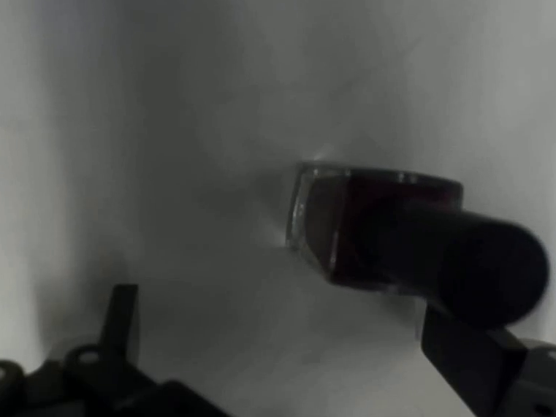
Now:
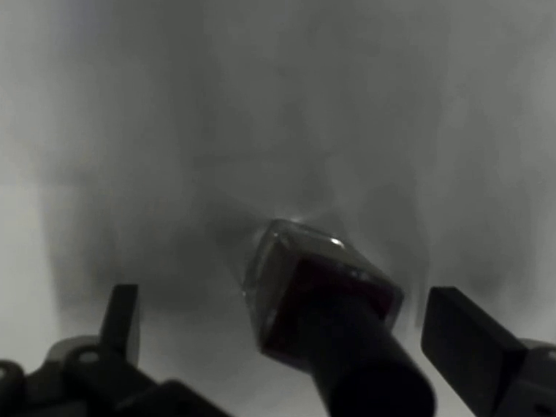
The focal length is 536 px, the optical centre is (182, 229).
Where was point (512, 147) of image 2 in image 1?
[536, 69]
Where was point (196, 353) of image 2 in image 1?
[234, 309]
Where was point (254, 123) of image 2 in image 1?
[281, 57]
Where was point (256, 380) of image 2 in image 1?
[297, 336]
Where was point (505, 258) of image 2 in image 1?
[541, 184]
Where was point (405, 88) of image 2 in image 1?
[426, 15]
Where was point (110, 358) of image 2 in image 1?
on the gripper
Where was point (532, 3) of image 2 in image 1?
out of view
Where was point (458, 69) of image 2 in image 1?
out of view
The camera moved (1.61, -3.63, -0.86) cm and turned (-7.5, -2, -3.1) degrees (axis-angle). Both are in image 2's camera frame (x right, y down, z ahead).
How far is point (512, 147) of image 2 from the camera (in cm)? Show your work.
In image 1: (536, 69)
Lens distortion: small
Without the rotation = (536, 69) rotated by (7.5, 2, 3.1) degrees = (592, 6)
Disparity in y = 6 - 147 = -141 px
Pixels from centre = 6 - 229 = -223 px
Depth = (focal length * move down - pixels from centre * move ahead) / disparity = (536 * (-3.63) - (-223) * (-0.86)) / (-141) = (-1945.68 - 191.78) / (-141) = -2137.46 / (-141) = 15.2 cm
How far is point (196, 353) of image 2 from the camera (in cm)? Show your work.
In image 1: (234, 309)
Lens distortion: small
Without the rotation = (234, 309) rotated by (7.5, 2, 3.1) degrees = (250, 242)
Disparity in y = 242 - 353 = -111 px
Pixels from centre = 242 - 229 = 13 px
Depth = (focal length * move down - pixels from centre * move ahead) / disparity = (536 * (-3.63) - 13 * (-0.86)) / (-111) = (-1945.68 - (-11.18)) / (-111) = -1934.5 / (-111) = 17.4 cm
